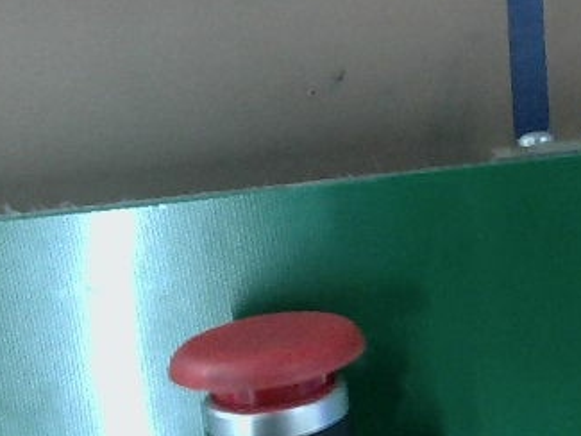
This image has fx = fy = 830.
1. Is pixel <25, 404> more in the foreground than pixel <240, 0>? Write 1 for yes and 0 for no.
1
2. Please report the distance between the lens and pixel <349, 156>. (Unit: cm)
25.0 centimetres
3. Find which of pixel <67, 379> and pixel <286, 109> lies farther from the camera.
Pixel <286, 109>
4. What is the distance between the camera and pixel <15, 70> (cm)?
27.3 centimetres
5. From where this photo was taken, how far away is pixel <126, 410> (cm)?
19.5 centimetres
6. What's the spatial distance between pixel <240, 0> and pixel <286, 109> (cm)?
3.5 centimetres
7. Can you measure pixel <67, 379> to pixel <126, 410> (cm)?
1.6 centimetres
